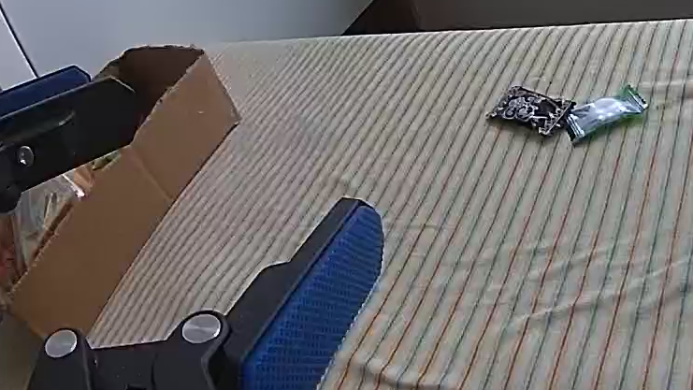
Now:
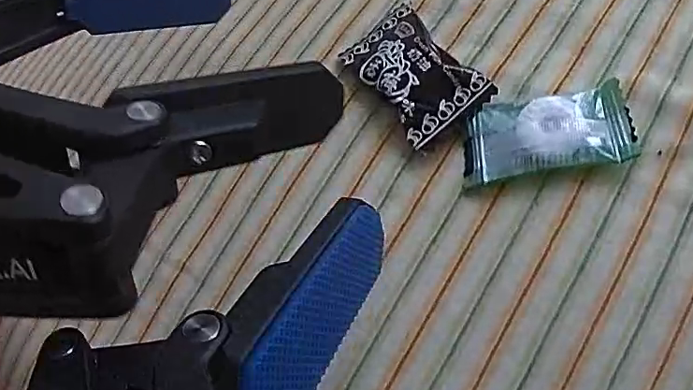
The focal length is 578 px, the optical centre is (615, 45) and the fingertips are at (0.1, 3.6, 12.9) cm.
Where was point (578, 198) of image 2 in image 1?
[626, 132]
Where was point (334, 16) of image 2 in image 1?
[474, 102]
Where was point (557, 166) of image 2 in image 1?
[614, 121]
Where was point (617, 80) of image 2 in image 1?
[630, 85]
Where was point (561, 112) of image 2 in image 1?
[609, 102]
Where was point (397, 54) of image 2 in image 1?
[522, 102]
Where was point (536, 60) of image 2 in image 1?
[588, 90]
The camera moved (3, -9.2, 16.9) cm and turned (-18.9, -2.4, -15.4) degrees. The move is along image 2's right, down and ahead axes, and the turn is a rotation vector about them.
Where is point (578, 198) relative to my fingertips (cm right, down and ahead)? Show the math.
Match in image 1: (626, 132)
Lens distortion: small
With the camera's turn undone = (626, 132) rotated by (18.9, 2.4, 15.4) degrees = (652, -55)
Shift in y = -55 − 198 = -253 px
Pixels from centre = -55 − 45 = -100 px
Depth = (focal length × move down − pixels from centre × move ahead) ÷ shift = (578 × (-9.2) − (-100) × 16.9) ÷ (-253) = (-5317.6 − (-1690)) ÷ (-253) = -3627.6 ÷ (-253) = 14.3 cm
Right of the camera = (x − centre x) × depth ÷ focal length = (578 − 615) × 14.3 ÷ 578 = -0.9 cm
Down from the camera = (y − centre y) × depth ÷ focal length = (198 − 45) × 14.3 ÷ 578 = 3.8 cm
Offset = (right, down, depth) − fingertips = (-0.9, 3.8, 14.3) − (0.1, 3.6, 12.9) = (-1.0, 0.2, 1.4) cm
Between the fingers? maybe
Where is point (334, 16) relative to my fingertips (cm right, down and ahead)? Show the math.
Match in image 1: (474, 102)
Lens distortion: too large to triangulate
Depth ≈ 17.8 cm
Right of the camera ≈ -9.5 cm
Down from the camera ≈ -1.0 cm
Offset = (right, down, depth) − fingertips = (-9.5, -1.0, 17.8) − (0.1, 3.6, 12.9) = (-9.6, -4.6, 4.9) cm
Between the fingers? no
